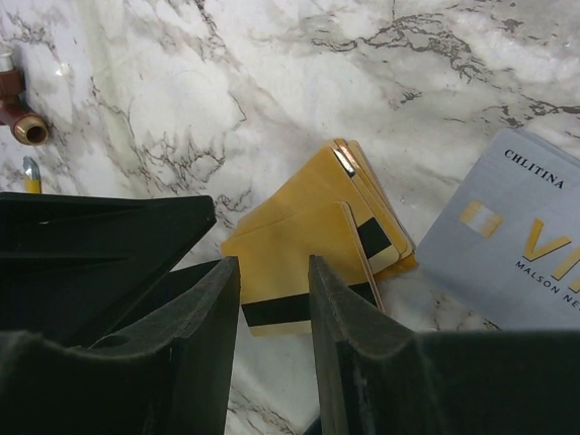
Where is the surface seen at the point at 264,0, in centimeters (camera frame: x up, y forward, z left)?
(9.4, 17.0, 1.1)

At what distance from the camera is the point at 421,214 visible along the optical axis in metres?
0.146

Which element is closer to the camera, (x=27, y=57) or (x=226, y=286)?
(x=226, y=286)

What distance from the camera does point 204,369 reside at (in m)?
0.081

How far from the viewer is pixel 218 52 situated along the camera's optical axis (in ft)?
0.640

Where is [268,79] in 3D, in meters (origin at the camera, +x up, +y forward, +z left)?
(0.062, 0.178, 0.010)

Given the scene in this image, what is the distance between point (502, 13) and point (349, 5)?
5.4 cm

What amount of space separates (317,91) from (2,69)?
331 millimetres

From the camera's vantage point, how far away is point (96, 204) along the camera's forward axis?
0.498ft

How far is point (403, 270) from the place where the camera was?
0.511 ft

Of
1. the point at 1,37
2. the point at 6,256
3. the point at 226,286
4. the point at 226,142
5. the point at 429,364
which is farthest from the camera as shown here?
the point at 1,37

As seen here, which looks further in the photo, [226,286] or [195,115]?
[195,115]

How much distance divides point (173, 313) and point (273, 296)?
113 mm

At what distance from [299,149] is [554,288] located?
4.24 inches

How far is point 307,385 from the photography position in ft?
0.674

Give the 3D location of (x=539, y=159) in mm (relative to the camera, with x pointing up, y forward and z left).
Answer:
(17, 113, -72)

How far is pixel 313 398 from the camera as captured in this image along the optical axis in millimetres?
204

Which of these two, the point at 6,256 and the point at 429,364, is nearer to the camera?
the point at 429,364

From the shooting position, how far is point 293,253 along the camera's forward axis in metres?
0.184

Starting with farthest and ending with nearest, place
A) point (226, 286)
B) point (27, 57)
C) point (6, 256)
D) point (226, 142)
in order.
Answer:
point (27, 57) > point (226, 142) > point (6, 256) > point (226, 286)

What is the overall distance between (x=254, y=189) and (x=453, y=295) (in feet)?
0.342

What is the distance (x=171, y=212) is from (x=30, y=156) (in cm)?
32.8

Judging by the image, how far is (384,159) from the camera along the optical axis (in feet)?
0.494
